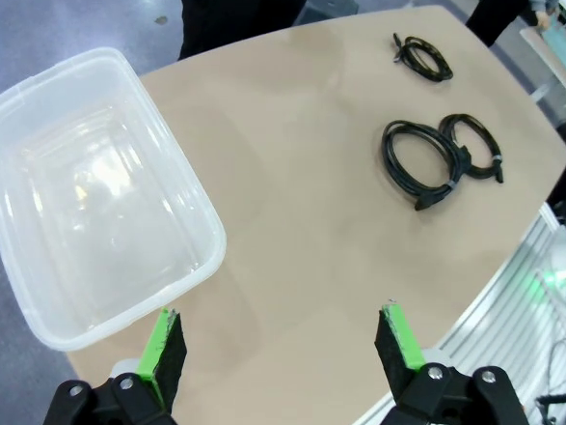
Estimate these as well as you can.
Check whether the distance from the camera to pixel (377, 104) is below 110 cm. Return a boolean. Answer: True
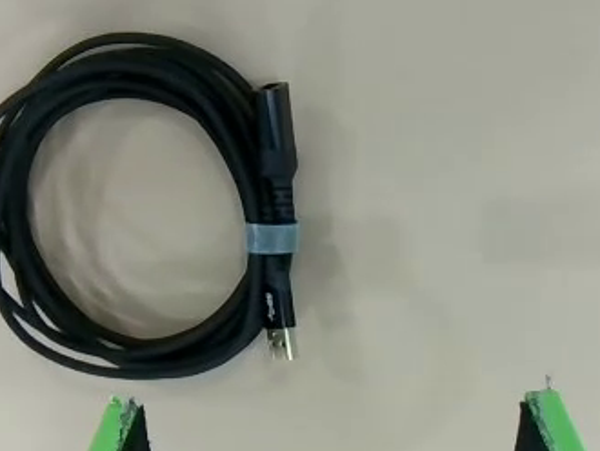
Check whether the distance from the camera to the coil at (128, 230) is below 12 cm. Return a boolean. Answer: False
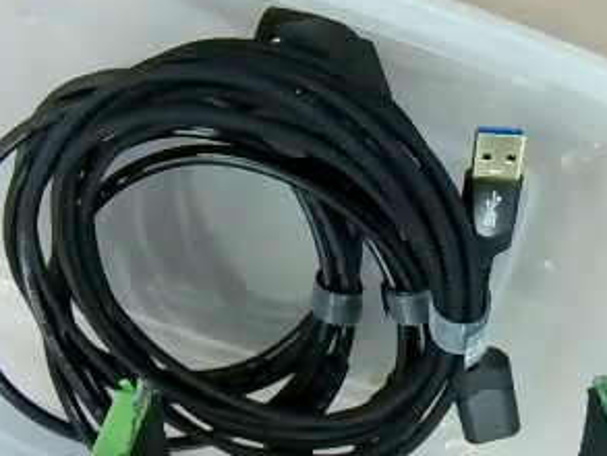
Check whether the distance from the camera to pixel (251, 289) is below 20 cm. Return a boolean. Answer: False
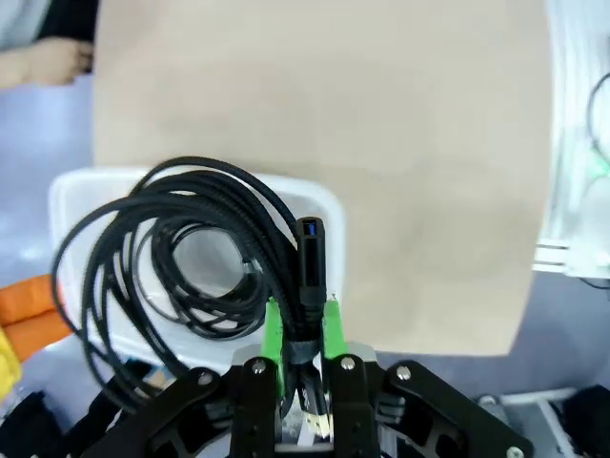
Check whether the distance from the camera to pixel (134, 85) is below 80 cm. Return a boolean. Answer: True
